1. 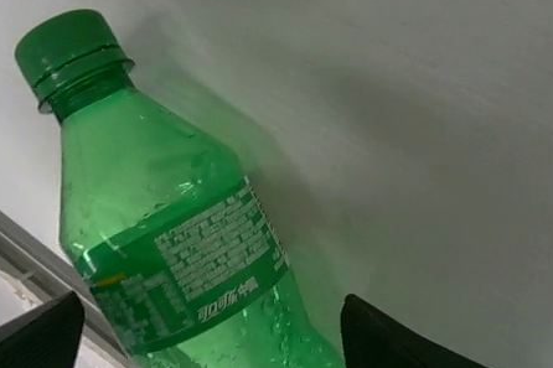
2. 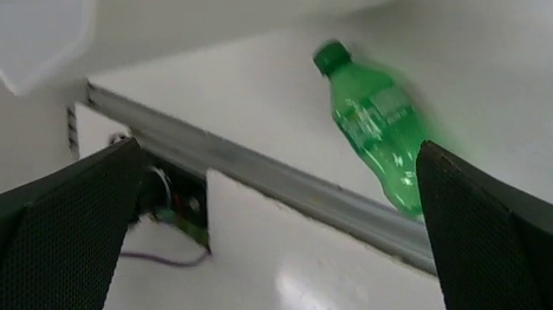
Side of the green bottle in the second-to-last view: left.
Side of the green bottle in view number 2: right.
